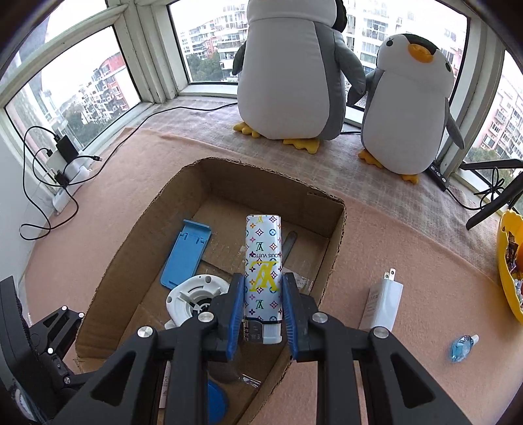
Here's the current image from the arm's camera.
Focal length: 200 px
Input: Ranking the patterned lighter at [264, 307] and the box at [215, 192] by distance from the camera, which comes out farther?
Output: The box.
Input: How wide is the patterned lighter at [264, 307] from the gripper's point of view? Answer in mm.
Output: 20 mm.
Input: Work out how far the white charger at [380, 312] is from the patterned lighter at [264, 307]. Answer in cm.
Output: 10.7 cm.
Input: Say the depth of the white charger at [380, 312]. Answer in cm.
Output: 13.7 cm.
